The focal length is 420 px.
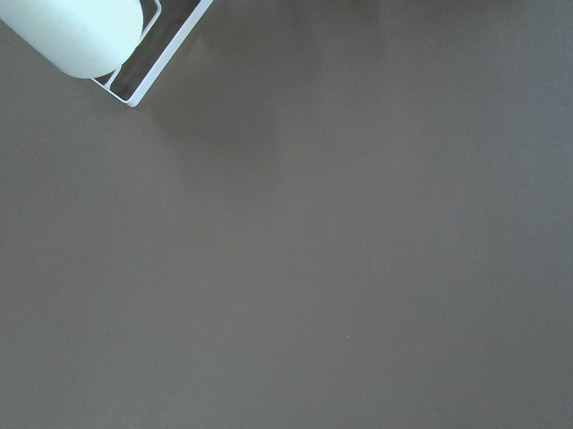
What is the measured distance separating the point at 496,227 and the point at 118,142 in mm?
332

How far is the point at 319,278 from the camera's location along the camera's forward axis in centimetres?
35.3

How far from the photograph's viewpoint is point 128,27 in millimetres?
274

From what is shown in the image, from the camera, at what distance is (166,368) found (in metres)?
0.361

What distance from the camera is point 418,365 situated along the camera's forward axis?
13.56 inches

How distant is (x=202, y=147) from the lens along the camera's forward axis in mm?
365

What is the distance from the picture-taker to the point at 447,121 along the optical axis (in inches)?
13.74

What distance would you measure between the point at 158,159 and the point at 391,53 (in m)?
0.222

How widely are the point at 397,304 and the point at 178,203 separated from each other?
20.7cm

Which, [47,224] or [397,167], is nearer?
[397,167]

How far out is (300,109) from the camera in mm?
359

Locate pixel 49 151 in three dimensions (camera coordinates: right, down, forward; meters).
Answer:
(-0.214, -0.059, 0.376)

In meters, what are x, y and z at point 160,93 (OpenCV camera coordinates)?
(-0.112, -0.110, 0.369)

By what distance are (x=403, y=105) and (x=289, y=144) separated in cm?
10.2

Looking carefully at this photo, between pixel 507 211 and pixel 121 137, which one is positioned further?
pixel 121 137

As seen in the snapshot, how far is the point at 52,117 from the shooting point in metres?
0.377

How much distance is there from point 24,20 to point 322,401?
34.4cm

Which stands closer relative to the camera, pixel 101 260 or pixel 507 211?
pixel 507 211

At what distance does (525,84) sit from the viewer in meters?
0.345

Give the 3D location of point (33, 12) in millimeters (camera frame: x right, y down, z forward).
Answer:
(-146, -118, 238)

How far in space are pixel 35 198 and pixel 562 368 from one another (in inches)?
18.63
